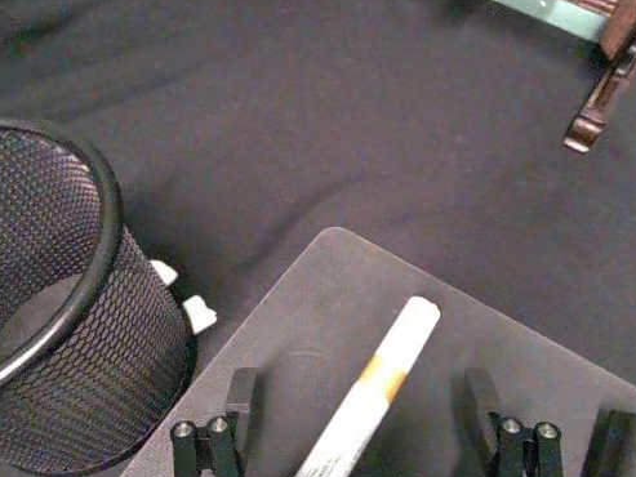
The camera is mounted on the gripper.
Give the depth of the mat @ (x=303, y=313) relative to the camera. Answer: It's roughly 21.6 cm from the lens.
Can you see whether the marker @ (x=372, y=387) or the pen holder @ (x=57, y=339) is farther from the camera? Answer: The marker is further away.
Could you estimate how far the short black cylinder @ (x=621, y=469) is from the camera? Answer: It's roughly 16.6 cm from the lens.
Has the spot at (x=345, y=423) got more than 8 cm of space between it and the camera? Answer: yes
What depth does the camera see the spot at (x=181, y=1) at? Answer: I'd estimate 34.7 cm.
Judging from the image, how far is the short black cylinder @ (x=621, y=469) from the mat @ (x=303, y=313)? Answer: I get 12.6 cm.
